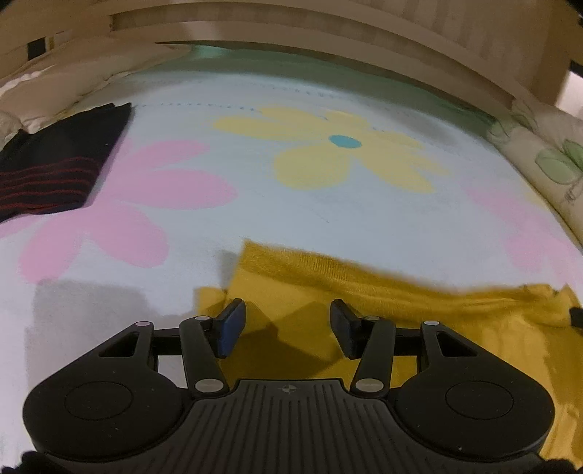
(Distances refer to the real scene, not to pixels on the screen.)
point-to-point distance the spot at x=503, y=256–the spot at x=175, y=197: 36 cm.
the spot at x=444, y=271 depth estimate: 21 cm.
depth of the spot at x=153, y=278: 17 cm.
